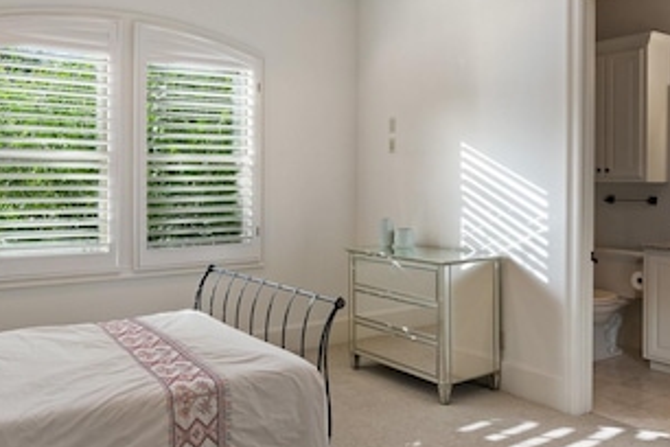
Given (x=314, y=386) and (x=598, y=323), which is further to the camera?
(x=598, y=323)

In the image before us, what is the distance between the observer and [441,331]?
413cm

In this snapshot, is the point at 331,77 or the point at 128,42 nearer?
the point at 128,42

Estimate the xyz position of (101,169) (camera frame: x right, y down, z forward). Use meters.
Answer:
(-1.50, -0.36, 4.34)

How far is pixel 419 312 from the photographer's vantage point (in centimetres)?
430

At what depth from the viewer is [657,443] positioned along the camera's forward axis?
3540mm

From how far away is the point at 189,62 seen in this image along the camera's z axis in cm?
465

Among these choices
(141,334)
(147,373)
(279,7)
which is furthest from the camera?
(279,7)

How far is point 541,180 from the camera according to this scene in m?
4.01

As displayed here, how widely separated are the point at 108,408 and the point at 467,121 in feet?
9.97

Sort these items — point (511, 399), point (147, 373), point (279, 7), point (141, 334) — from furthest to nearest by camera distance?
1. point (279, 7)
2. point (511, 399)
3. point (141, 334)
4. point (147, 373)

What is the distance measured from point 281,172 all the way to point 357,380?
5.35 ft

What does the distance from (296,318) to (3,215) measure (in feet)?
7.27

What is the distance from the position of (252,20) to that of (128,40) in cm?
98

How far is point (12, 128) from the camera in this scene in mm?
4027

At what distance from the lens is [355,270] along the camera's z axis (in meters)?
4.92

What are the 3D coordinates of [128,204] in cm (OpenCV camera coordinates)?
(-136, -13, 444)

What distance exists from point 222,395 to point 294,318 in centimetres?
269

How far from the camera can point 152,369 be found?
2.67m

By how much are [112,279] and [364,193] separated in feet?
6.82

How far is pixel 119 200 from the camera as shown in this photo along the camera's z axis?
441 cm

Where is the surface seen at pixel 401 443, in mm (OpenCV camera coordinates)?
(342, 1116, 3548)

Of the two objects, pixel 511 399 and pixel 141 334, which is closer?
pixel 141 334
